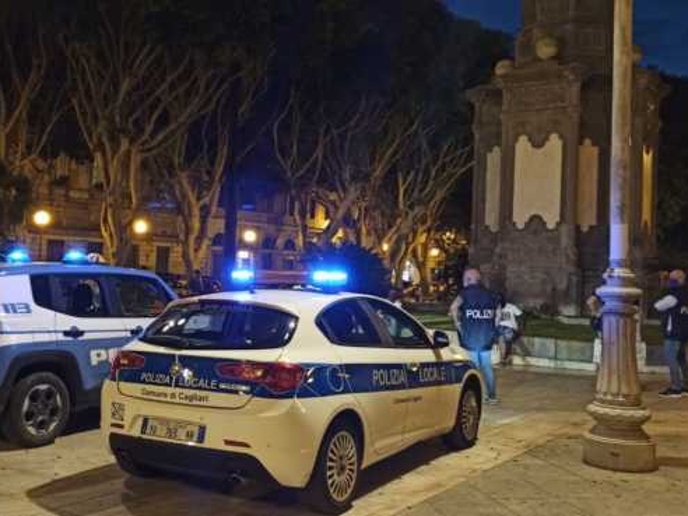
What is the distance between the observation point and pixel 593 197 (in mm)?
16088

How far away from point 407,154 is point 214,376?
2827cm

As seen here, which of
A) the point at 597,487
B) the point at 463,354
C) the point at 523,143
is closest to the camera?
the point at 597,487

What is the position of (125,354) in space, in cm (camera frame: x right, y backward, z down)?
(-155, -602, 68)

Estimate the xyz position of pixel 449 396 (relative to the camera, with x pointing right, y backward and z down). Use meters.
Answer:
(0.92, -7.49, 1.21)

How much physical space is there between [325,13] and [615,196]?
1679 centimetres

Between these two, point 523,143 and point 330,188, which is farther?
point 330,188

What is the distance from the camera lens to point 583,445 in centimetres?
736

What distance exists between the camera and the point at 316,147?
3044cm

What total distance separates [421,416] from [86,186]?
3914 centimetres

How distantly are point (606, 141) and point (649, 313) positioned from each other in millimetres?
3830

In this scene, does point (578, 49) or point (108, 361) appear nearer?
point (108, 361)

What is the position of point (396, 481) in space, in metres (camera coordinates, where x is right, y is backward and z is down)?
(0.41, -6.77, 1.77)

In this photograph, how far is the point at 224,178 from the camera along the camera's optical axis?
30030 millimetres

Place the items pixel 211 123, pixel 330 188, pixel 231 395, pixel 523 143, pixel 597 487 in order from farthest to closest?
pixel 330 188
pixel 211 123
pixel 523 143
pixel 597 487
pixel 231 395

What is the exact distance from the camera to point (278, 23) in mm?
22948

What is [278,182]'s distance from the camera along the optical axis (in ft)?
114

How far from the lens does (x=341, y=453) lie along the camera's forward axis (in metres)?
5.88

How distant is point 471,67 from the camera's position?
32881 millimetres

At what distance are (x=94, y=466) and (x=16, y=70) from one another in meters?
18.4

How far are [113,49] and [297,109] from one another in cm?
767

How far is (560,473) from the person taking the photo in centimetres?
699
